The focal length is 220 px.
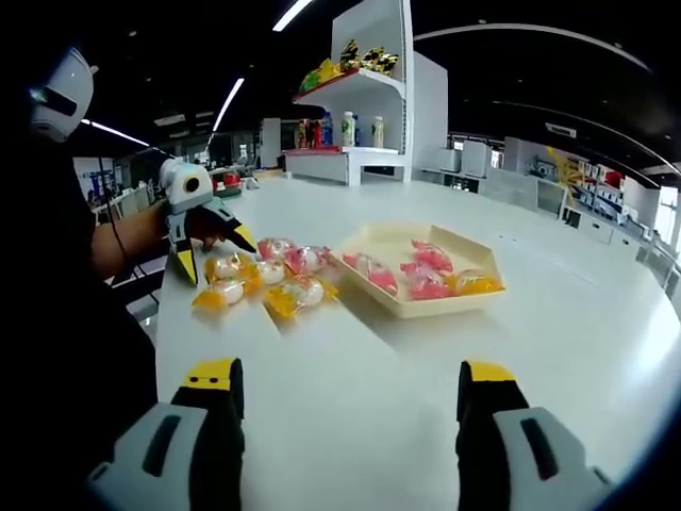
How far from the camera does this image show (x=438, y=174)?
2598mm

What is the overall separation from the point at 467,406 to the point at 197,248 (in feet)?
1.421

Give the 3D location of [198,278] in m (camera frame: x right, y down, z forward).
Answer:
(-0.209, 0.030, 0.256)

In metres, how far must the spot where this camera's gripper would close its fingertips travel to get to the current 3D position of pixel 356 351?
0.046

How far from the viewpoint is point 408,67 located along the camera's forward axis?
2.597 ft

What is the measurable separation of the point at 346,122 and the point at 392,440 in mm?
1055

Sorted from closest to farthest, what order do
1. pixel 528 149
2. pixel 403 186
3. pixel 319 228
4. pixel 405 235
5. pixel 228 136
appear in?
pixel 405 235, pixel 319 228, pixel 403 186, pixel 528 149, pixel 228 136

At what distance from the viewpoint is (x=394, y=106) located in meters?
0.924

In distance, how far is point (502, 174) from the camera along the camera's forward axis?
138.4 centimetres

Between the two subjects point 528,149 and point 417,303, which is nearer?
point 417,303

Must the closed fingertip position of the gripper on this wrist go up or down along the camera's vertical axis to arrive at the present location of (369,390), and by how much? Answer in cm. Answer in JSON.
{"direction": "down", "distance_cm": 3.7}

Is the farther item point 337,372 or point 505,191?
point 505,191

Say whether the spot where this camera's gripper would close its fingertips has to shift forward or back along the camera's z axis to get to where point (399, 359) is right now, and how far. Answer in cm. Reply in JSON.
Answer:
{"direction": "forward", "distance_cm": 3.3}

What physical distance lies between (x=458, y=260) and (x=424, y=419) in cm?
23.6

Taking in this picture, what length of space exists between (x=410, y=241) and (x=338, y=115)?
1097 mm

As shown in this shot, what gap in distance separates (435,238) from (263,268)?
257mm

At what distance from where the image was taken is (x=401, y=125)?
0.946 meters

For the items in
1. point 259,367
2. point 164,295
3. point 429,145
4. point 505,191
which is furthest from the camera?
point 429,145

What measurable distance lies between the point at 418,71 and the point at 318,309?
3.349 m

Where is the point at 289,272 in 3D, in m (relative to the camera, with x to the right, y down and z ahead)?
(-0.070, 0.018, 0.255)

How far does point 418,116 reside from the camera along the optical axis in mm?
2401

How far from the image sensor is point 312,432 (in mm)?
105

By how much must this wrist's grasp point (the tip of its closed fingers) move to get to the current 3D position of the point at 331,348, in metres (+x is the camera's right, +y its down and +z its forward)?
(-0.027, 0.019, 0.043)

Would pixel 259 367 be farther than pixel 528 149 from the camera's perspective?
No

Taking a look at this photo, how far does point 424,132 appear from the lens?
2.533 metres

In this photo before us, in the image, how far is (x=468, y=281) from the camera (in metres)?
0.198

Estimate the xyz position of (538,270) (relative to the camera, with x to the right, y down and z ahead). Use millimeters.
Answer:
(317, 25, 279)
